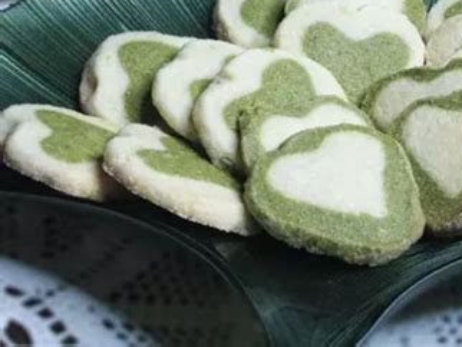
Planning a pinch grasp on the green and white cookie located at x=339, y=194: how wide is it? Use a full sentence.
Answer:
For the green and white cookie located at x=339, y=194, the width is 49 mm.
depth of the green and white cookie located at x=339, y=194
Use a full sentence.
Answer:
Looking through the camera, the green and white cookie located at x=339, y=194 is about 461 mm away.
